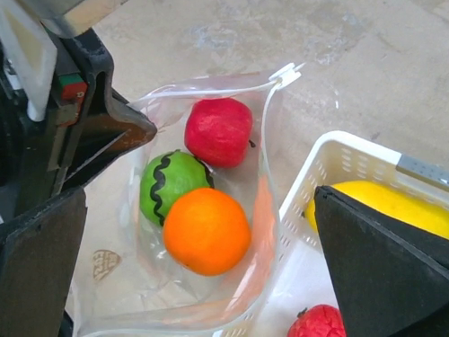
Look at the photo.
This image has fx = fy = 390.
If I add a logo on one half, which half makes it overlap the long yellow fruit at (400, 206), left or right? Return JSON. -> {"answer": "right"}
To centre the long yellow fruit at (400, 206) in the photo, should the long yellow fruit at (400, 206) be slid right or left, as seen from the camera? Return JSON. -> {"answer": "left"}
